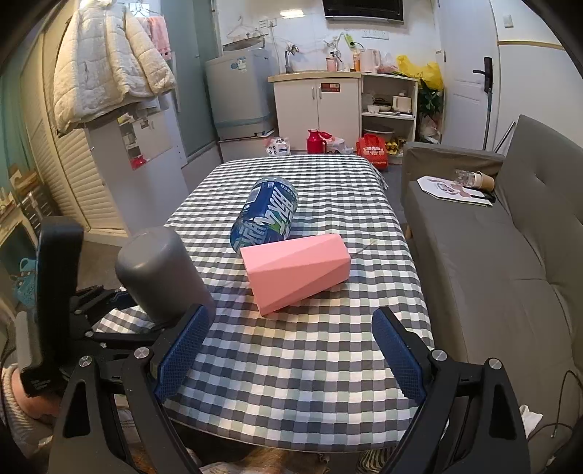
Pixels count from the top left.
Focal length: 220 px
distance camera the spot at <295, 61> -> 1606 millimetres
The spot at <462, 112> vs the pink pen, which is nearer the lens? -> I don't see the pink pen anywhere in the frame.
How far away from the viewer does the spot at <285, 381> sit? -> 163 millimetres
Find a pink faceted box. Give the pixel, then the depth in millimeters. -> <297, 272>, 191 millimetres
